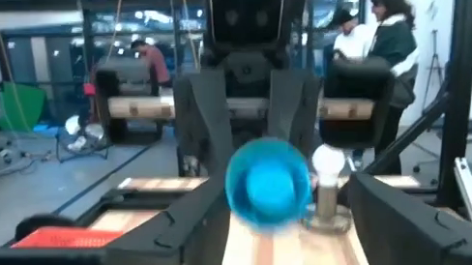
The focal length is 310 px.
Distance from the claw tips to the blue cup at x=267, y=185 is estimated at 19 mm.
